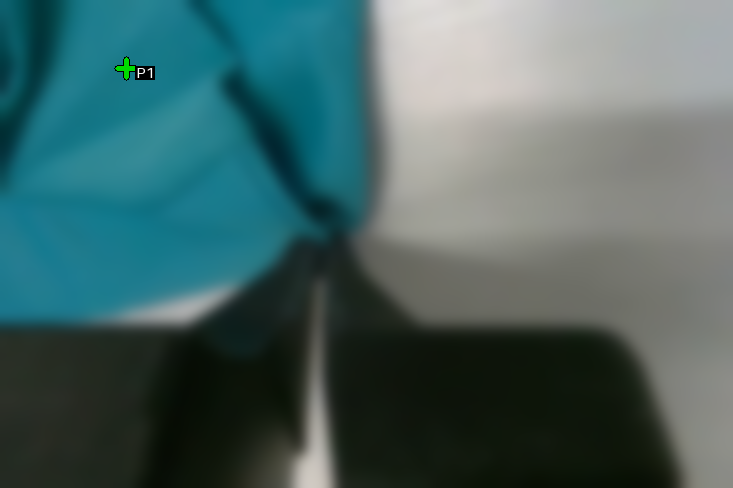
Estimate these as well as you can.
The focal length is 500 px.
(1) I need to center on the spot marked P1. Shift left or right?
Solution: Left.
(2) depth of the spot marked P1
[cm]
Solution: Roughly 16.7 centimeters.
